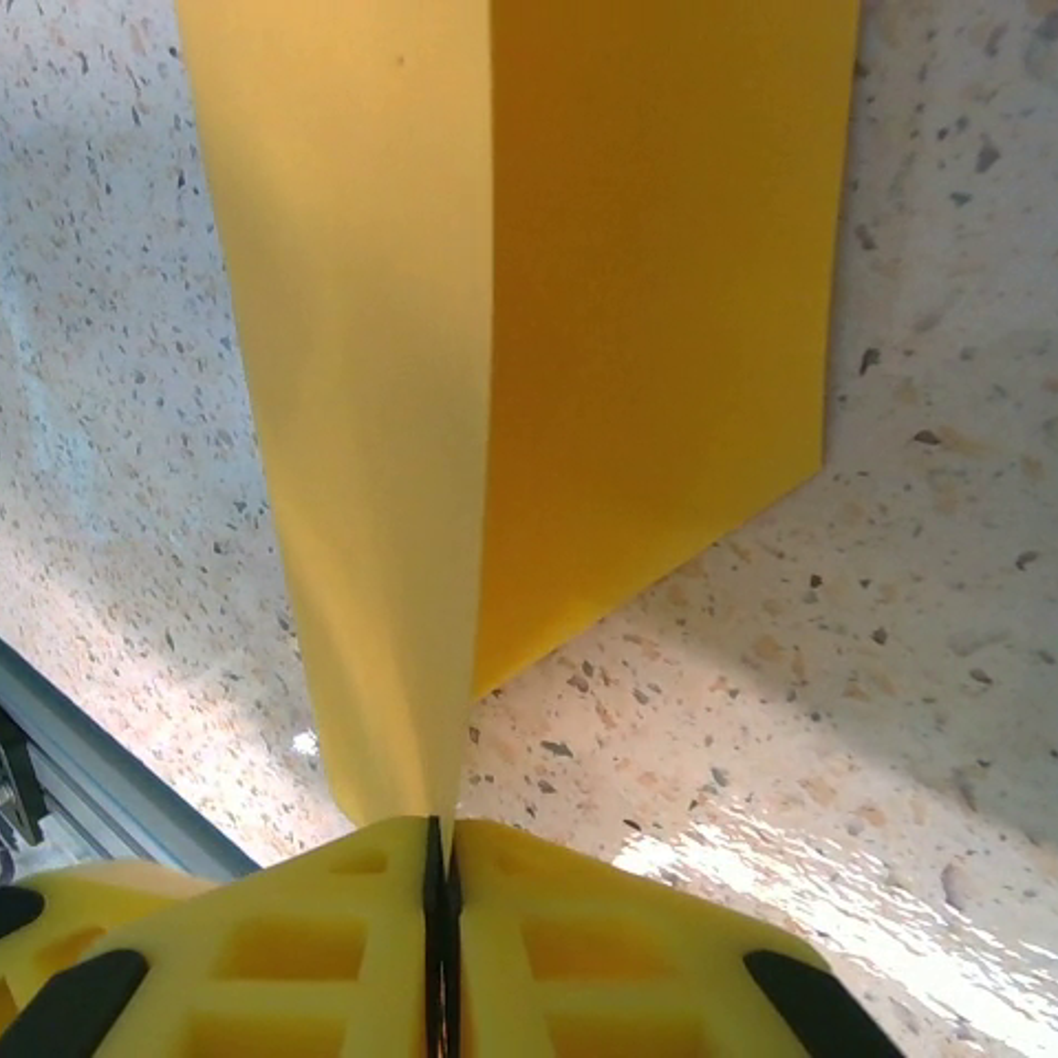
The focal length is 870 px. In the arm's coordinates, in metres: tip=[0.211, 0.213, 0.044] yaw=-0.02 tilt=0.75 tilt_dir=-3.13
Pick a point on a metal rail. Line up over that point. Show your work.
Metal rail: pixel (31, 697)
Spot straight below the gripper: (634, 692)
Offset right in the picture ≈ -0.264 m
Offset up in the picture ≈ -0.140 m
Picture right, in the arm's axes = (cos(yaw), sin(yaw)) = (cos(-0.02), sin(-0.02)) = (1.000, -0.020)
Picture up, in the arm's axes = (-sin(yaw), cos(yaw)) = (0.020, 1.000)
Move = offset right · picture right + offset up · picture up = -0.264 · (1.000, -0.020) + (-0.140) · (0.020, 1.000) = (-0.267, -0.135) m
New position = tip + move = (0.211, 0.213) + (-0.267, -0.135) = (-0.056, 0.078) m
Length of the move = √((-0.267)² + (-0.135)²) = 0.299 m
Lined up to begin with (within 0.02 m)? 0.299 ≥ 0.02, so no
